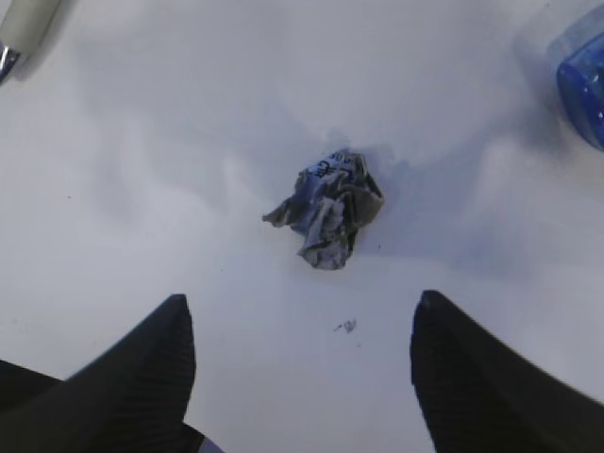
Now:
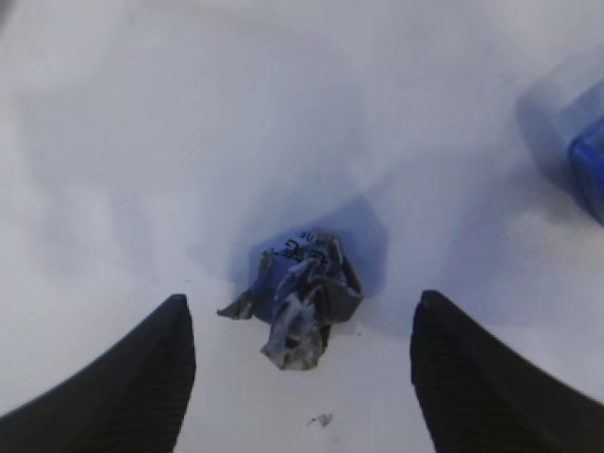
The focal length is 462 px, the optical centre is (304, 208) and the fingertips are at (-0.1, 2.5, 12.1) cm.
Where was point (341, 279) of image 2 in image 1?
[365, 187]
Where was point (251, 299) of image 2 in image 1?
[290, 207]
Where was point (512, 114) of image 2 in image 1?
[509, 49]
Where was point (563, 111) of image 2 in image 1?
[553, 45]
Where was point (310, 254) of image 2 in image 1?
[340, 169]
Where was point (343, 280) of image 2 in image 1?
[367, 188]
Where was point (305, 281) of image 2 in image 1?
[336, 188]
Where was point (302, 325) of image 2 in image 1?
[334, 218]
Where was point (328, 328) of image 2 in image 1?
[354, 235]
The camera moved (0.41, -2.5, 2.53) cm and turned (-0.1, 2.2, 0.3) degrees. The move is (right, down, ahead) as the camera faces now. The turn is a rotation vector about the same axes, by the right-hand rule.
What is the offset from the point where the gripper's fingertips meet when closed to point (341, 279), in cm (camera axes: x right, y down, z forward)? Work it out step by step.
Match in image 1: (365, 187)
Lens distortion: small
Corrected for the turn = (365, 187) rotated by (0.1, -2.2, -0.3) degrees = (347, 186)
Shift in y = 186 - 279 = -93 px
Pixels from centre = 186 - 208 = -22 px
Depth = (focal length × move down - pixels from centre × move ahead) / shift = (462 × (-2.5) - (-22) × 2.53) / (-93) = (-1155 - (-55.66)) / (-93) = -1099.34 / (-93) = 11.8 cm
Right of the camera = (x - centre x) × depth / focal length = (341 - 304) × 11.8 / 462 = 0.9 cm
Down from the camera = (y - centre y) × depth / focal length = (279 - 208) × 11.8 / 462 = 1.8 cm
Offset = (right, down, depth) - fingertips = (0.9, 1.8, 11.8) - (-0.1, 2.5, 12.1) = (1.0, -0.7, -0.3) cm
Would closing now pinch that exact spot? yes
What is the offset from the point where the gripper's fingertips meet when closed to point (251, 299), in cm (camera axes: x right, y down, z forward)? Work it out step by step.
Match in image 1: (290, 207)
Lens distortion: small
Corrected for the turn = (290, 207) rotated by (0.1, -2.2, -0.3) degrees = (272, 206)
Shift in y = 206 - 299 = -93 px
Pixels from centre = 206 - 208 = -2 px
Depth = (focal length × move down - pixels from centre × move ahead) / shift = (462 × (-2.5) - (-2) × 2.53) / (-93) = (-1155 - (-5.06)) / (-93) = -1149.94 / (-93) = 12.4 cm
Right of the camera = (x - centre x) × depth / focal length = (251 - 304) × 12.4 / 462 = -1.4 cm
Down from the camera = (y - centre y) × depth / focal length = (299 - 208) × 12.4 / 462 = 2.4 cm
Offset = (right, down, depth) - fingertips = (-1.4, 2.4, 12.4) - (-0.1, 2.5, 12.1) = (-1.3, -0.1, 0.3) cm
Would closing now pinch that exact spot? yes
